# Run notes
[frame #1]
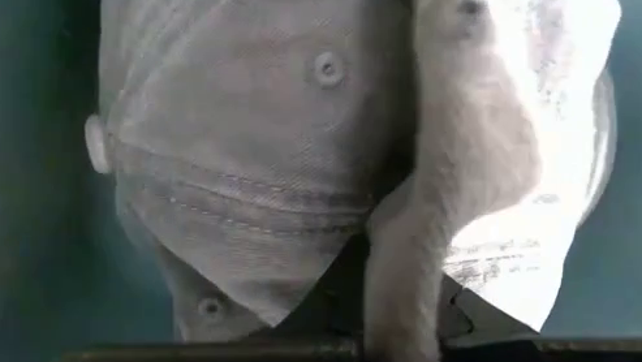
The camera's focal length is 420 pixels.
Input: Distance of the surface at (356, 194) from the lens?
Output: 110 millimeters.
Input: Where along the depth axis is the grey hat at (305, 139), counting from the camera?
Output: 106 millimeters.
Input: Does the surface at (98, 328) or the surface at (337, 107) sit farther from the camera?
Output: The surface at (98, 328).
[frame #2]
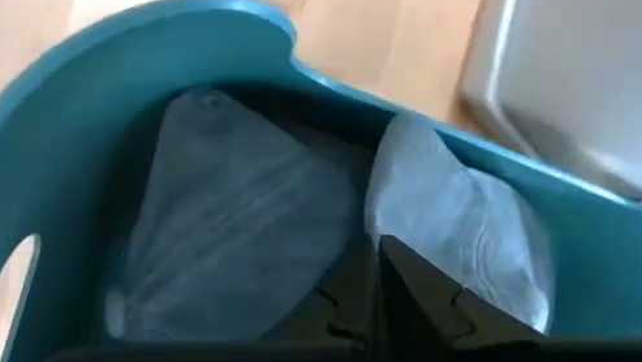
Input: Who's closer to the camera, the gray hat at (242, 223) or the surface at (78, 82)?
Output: The surface at (78, 82).
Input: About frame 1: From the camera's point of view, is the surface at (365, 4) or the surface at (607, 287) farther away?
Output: The surface at (607, 287).
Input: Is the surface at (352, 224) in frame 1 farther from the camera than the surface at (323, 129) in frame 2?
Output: No.
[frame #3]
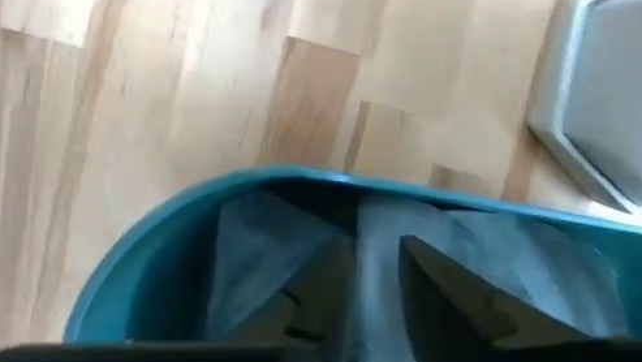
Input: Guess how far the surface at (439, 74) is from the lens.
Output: 218 millimeters.
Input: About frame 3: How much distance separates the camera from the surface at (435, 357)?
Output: 77 millimeters.
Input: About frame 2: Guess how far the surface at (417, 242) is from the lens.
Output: 118 millimeters.
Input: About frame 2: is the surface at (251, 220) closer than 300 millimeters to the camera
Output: Yes.
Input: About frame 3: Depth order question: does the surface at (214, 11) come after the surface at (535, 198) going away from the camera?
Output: No.
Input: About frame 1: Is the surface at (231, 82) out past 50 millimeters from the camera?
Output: Yes.
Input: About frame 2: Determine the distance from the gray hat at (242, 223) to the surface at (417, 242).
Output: 49 millimeters.
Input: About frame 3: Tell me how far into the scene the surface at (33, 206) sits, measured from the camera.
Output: 201 millimeters.
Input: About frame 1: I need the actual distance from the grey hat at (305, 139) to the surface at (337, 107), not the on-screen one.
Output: 12 millimeters.
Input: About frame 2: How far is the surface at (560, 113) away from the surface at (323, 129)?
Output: 101 millimeters.
